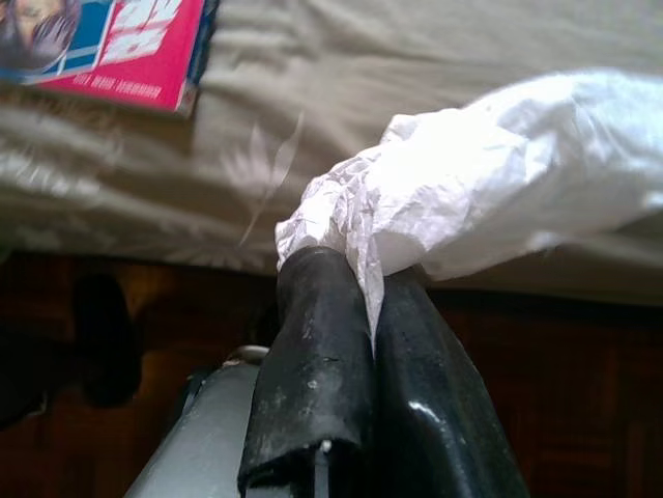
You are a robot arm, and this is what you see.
Q: Locate the crumpled white tissue and estimate the distance from the camera (inches).
A: 497,177, 3.1 inches
Q: What's the distance between the surface at 248,40 and the surface at 544,34?
A: Best guess: 7.2 inches.
Q: For this image, is the surface at 493,191 less than 5 inches away from the camera? Answer yes or no.
A: yes
